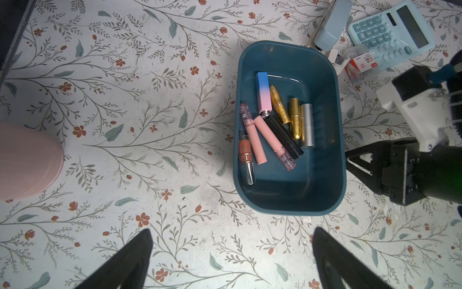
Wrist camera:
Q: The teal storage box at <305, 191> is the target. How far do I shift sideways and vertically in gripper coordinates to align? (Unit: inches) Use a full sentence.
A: It's 5.2 inches to the right and 4.3 inches down in the gripper's frame.
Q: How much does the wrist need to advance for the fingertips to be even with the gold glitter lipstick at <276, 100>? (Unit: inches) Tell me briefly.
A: The gold glitter lipstick at <276, 100>: 9.0 inches.
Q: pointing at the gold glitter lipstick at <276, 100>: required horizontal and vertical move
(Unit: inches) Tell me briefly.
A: Slide 3.3 inches to the right and 0.9 inches up.
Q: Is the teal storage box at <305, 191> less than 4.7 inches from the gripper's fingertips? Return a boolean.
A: False
